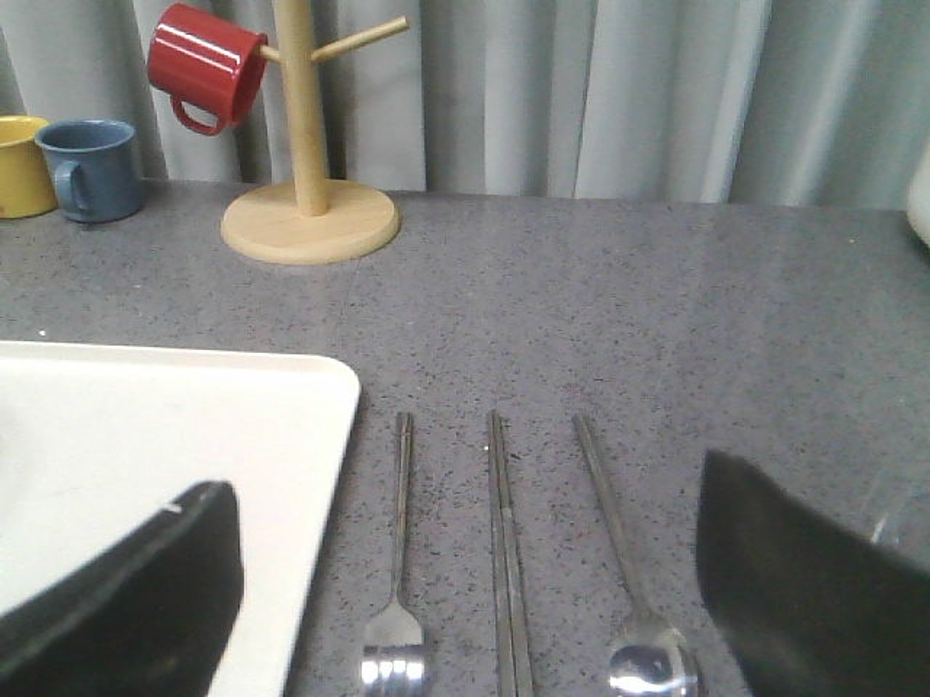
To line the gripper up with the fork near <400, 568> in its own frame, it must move 14.5 centimetres down.
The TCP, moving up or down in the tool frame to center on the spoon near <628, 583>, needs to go 15.1 centimetres down.
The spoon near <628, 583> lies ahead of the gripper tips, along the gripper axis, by 16.9 centimetres.
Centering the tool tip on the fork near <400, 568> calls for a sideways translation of 3.2 centimetres left.
